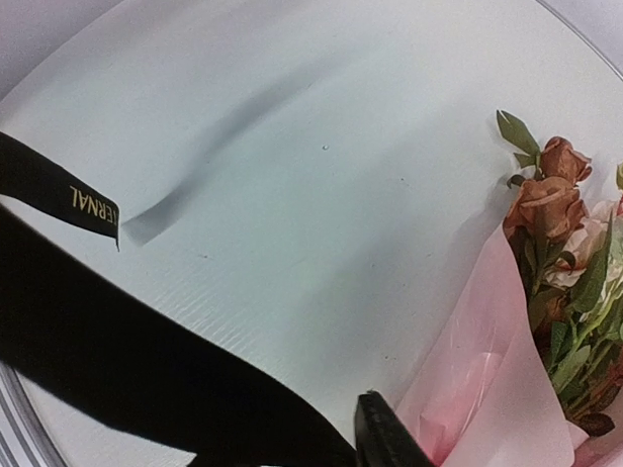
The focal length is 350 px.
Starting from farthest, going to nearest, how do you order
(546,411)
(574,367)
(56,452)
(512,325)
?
1. (56,452)
2. (574,367)
3. (512,325)
4. (546,411)

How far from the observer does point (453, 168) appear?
25.1cm

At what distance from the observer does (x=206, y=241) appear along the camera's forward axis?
24.1 cm

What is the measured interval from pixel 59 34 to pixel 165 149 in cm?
27.6

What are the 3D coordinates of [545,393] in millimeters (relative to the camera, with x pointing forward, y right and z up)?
(95, 83, -57)

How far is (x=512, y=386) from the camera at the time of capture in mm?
105

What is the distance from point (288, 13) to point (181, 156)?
18.4 cm

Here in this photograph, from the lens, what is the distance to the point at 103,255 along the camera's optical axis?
0.240 metres

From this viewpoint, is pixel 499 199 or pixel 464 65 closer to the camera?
pixel 499 199

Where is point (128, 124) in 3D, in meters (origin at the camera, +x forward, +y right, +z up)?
(0.272, -0.163, 0.097)

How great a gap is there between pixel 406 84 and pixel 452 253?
0.488 ft

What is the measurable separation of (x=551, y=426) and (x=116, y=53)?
1.471 ft

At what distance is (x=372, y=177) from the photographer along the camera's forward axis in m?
0.251

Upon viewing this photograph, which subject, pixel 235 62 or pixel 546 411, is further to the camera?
pixel 235 62

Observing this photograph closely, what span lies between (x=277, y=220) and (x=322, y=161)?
0.184 ft

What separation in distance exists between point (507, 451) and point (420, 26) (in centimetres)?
35.0

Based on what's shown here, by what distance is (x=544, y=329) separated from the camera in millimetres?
173

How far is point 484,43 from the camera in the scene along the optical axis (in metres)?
0.290

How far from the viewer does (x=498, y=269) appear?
15.0cm

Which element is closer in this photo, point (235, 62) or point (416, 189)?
point (416, 189)

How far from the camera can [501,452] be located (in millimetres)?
100

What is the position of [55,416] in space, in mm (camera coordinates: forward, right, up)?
(205, -210, -151)

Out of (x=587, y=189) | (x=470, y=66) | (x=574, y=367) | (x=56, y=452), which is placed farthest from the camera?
(x=470, y=66)
